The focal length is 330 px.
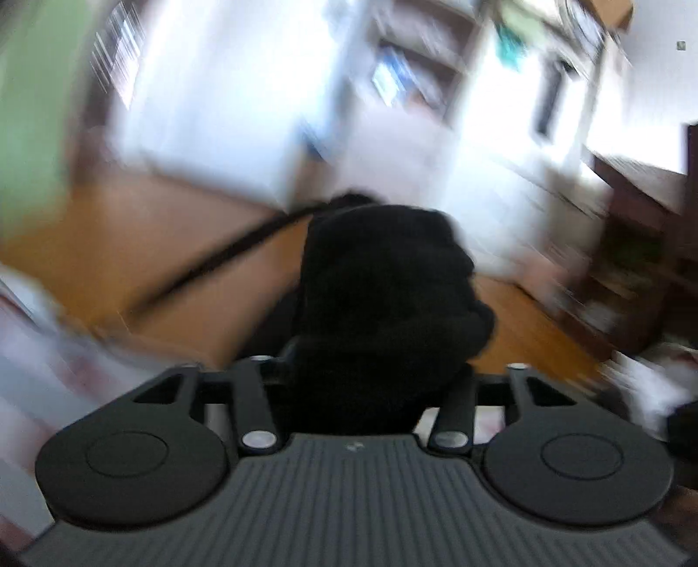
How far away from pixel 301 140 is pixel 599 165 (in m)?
1.310

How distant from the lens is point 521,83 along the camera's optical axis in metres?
1.253

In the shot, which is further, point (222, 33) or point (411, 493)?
point (222, 33)

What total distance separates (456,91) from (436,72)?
14.6 centimetres

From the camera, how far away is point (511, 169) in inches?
57.15

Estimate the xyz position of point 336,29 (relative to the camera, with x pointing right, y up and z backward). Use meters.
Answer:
(-0.076, 1.095, -1.122)

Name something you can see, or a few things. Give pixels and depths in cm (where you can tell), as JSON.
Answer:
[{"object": "wooden floor", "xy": [144, 227], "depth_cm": 75.7}, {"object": "black garment", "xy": [384, 297]}]

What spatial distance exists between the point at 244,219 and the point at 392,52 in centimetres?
103.4

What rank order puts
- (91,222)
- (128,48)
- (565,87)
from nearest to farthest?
(91,222) < (128,48) < (565,87)

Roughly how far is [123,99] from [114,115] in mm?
89

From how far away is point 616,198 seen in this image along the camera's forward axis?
993mm

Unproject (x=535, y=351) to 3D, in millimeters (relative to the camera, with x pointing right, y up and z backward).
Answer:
(590, -241, -920)

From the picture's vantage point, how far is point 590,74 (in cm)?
121.7

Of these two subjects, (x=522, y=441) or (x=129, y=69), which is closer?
(x=522, y=441)

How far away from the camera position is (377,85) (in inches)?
51.62

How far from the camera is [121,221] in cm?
73.6

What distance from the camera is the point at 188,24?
100.0cm

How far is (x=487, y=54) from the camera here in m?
1.187
